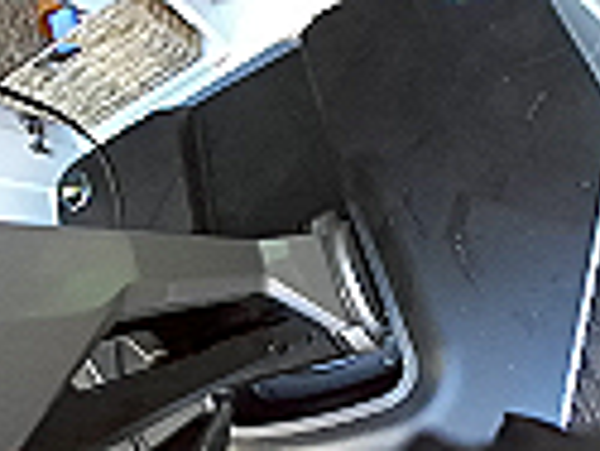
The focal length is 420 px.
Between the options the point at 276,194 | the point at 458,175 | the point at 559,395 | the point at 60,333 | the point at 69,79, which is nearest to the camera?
the point at 60,333

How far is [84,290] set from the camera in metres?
0.132

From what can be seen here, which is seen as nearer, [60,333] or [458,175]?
[60,333]

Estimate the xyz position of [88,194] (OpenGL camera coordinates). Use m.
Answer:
(-0.293, 0.043, -0.573)

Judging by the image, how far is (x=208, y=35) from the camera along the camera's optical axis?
70.9cm

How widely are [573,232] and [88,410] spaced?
36.5 cm

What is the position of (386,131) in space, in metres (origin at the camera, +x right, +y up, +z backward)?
(0.087, 0.095, -0.426)

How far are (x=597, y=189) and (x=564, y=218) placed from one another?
0.111ft

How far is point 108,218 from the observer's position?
1.831 ft

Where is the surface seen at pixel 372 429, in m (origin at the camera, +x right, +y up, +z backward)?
(0.065, -0.184, -0.377)

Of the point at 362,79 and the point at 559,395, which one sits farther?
the point at 362,79

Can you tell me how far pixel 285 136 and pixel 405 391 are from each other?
313 millimetres

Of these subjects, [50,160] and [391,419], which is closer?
[391,419]

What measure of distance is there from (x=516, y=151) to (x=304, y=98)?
0.249 meters

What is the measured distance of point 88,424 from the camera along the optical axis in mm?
130

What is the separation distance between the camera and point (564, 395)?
0.328 m

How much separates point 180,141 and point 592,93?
443mm

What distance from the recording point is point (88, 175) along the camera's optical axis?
22.87 inches

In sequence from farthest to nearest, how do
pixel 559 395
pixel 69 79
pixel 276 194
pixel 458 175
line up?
1. pixel 69 79
2. pixel 276 194
3. pixel 458 175
4. pixel 559 395

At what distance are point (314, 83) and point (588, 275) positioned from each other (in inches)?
12.70

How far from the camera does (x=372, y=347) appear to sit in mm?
348

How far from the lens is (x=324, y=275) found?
31.0 cm

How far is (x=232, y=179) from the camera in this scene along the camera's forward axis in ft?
1.735
